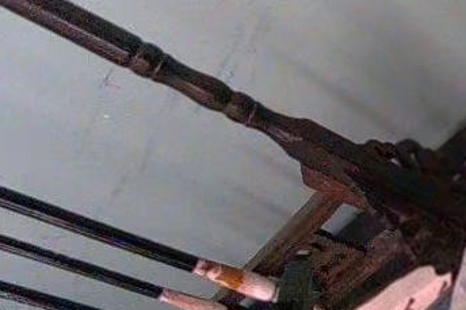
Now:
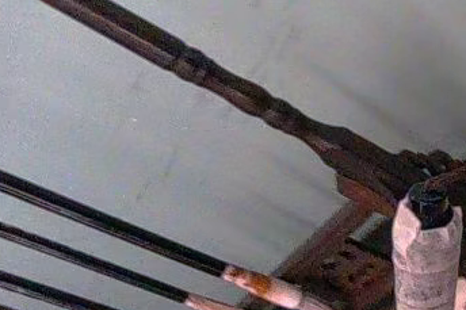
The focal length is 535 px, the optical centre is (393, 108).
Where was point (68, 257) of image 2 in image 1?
[36, 257]
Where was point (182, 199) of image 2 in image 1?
[159, 194]
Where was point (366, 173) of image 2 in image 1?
[331, 165]
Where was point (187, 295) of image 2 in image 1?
[161, 291]
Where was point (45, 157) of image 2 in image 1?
[17, 156]
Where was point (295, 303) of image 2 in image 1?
[269, 295]
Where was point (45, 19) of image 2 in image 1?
[6, 16]
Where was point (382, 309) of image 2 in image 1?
[358, 298]
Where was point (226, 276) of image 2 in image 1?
[198, 271]
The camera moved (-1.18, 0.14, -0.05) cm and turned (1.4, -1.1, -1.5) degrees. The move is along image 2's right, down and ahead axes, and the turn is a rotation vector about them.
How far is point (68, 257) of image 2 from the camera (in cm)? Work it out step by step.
Same point in image 1: (36, 257)
Lens distortion: too large to triangulate
Estimated depth ≈ 27.1 cm
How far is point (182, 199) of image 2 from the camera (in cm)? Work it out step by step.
Same point in image 1: (159, 194)
Lens distortion: small
Without the rotation = (159, 194) rotated by (-1.4, 1.1, 1.5) degrees = (168, 201)
Shift in x = 168 - 182 = -14 px
Pixels from centre = 168 - 393 = -225 px
Depth = (focal length · move right - pixels from centre · move ahead) / shift = (535 · (-1.18) - (-225) · (-0.05)) / (-14) = (-631.3 - 11.25) / (-14) = -642.55 / (-14) = 45.9 cm
